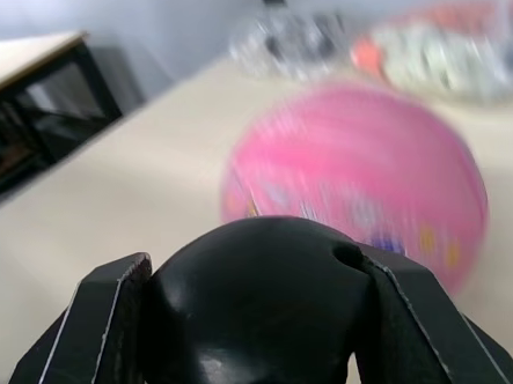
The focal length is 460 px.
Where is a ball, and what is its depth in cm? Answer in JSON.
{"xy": [353, 159], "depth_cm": 25.2}
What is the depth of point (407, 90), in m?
0.549
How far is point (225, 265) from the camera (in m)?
0.081
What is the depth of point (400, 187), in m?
0.247
